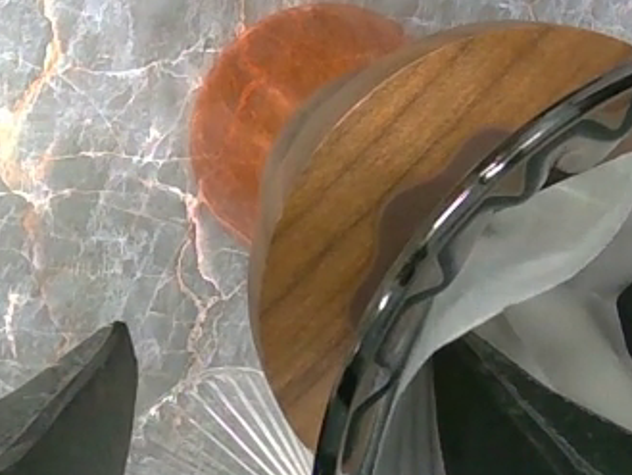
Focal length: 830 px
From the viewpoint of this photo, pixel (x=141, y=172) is 27.7 centimetres away.
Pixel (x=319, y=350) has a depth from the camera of 15.0 centimetres.
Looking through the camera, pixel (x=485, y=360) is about 12.1 centimetres away.
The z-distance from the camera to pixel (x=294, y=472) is 33.2 centimetres.
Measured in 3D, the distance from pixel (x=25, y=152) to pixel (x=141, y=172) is 3.7 centimetres.
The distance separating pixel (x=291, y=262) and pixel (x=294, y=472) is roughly 20.4 centimetres.
